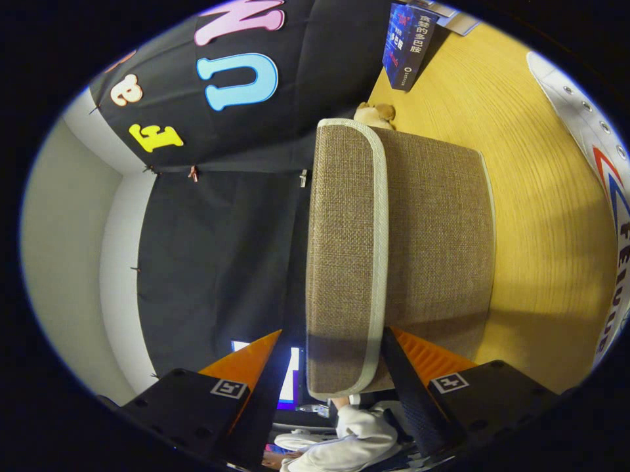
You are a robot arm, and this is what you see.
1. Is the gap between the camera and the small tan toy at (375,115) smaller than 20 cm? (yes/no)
no
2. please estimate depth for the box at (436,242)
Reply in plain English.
Roughly 14.3 cm from the viewpoint.
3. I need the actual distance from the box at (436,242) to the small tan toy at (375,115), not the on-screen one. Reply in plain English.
Close to 43.4 cm.
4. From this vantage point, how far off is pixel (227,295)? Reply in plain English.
Approximately 107.3 cm.
